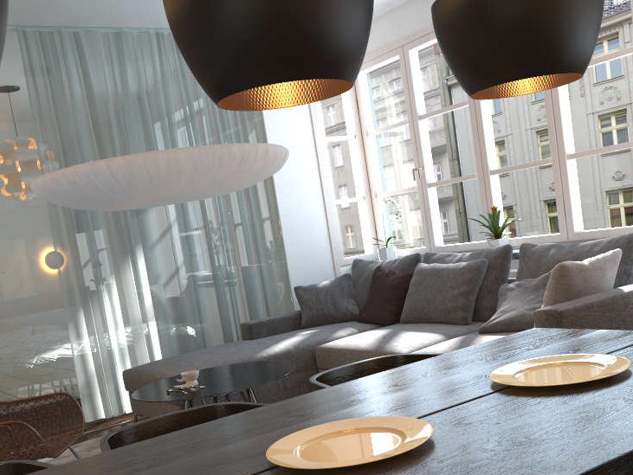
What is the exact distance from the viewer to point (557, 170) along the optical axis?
5.06m

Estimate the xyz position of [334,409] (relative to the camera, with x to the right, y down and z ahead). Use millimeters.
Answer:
(47, 444, 1942)

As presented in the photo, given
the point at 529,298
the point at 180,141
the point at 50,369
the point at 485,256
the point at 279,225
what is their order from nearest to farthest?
the point at 529,298 < the point at 485,256 < the point at 50,369 < the point at 180,141 < the point at 279,225

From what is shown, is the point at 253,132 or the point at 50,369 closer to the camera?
the point at 50,369

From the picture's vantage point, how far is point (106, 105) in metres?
5.61

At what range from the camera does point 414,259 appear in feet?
18.0

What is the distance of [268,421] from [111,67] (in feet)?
14.1

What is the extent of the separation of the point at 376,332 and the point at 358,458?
11.4 feet

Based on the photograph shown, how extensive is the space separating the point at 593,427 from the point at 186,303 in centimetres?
461

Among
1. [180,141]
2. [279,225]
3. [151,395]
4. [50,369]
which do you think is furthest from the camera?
[279,225]

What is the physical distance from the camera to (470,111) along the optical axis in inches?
223

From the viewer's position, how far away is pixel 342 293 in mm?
5860

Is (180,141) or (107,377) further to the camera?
(180,141)

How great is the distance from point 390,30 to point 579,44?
4.66 metres

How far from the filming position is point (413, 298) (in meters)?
5.11

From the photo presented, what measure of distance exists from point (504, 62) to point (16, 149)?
422 centimetres

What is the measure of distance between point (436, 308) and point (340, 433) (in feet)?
10.7

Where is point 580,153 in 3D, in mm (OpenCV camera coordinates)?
(1678, -530, 4913)

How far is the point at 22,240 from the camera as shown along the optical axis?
17.1 feet

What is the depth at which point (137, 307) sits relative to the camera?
5.59 meters

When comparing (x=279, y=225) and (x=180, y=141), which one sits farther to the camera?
(x=279, y=225)

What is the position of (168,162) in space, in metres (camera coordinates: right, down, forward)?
(-0.73, -0.37, 3.87)

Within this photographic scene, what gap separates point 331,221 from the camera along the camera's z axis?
6.54 meters
